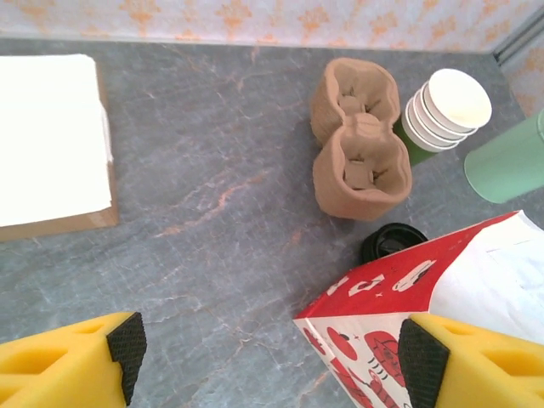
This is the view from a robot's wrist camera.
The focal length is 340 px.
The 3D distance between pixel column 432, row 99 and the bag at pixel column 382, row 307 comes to 283 millimeters.
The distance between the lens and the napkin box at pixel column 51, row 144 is 368 millimeters.
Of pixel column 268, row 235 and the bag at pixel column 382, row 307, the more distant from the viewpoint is pixel column 268, row 235.
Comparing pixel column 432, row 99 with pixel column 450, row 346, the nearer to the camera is pixel column 450, row 346.
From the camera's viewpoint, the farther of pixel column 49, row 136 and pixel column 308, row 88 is pixel column 308, row 88.
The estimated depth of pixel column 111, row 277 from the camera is 391 millimeters.
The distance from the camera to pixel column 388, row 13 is 601 millimeters.
